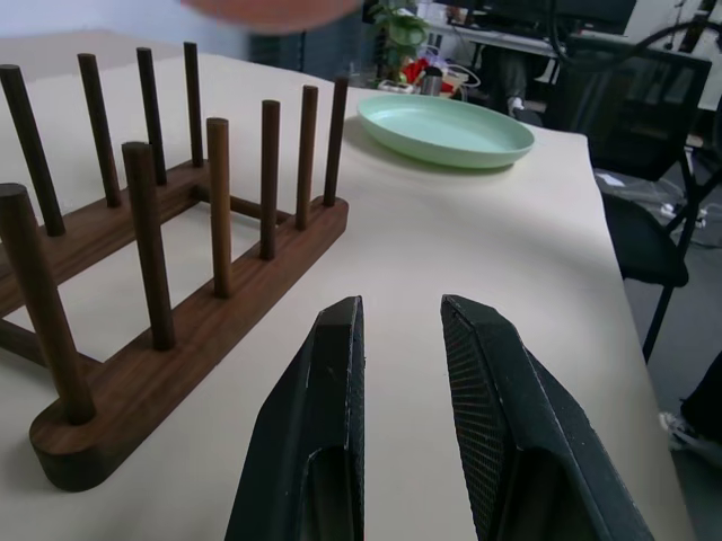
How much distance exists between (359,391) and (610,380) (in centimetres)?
19.3

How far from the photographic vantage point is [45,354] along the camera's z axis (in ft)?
0.400

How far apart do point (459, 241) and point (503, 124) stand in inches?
11.31

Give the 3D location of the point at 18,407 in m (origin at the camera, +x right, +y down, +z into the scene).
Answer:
(-0.123, 0.049, 0.160)

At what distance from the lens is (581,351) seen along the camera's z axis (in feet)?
0.770

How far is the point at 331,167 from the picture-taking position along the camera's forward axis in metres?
0.275

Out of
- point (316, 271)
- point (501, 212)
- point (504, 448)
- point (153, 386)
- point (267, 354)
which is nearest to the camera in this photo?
point (504, 448)

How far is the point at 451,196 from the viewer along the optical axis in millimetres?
375

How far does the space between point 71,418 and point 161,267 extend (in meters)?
0.053

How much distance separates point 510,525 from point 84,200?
31.0 centimetres

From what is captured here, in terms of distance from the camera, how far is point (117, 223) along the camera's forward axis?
9.66 inches

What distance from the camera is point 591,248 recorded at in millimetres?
335

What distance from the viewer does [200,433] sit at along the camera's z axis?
161 millimetres

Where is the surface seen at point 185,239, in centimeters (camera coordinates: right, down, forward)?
(-10.5, -2.0, 26.8)

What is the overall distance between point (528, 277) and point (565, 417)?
0.772 ft

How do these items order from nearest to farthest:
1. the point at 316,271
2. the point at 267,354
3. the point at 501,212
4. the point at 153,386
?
the point at 153,386
the point at 267,354
the point at 316,271
the point at 501,212

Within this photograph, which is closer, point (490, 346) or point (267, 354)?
point (490, 346)

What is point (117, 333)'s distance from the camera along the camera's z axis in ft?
0.647

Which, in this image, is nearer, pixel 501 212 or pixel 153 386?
pixel 153 386

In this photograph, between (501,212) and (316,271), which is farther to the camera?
(501,212)

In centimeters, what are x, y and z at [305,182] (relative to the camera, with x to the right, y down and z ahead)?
(-3.0, -4.9, 24.2)

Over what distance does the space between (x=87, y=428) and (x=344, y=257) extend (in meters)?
0.166

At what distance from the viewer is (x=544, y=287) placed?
279 mm
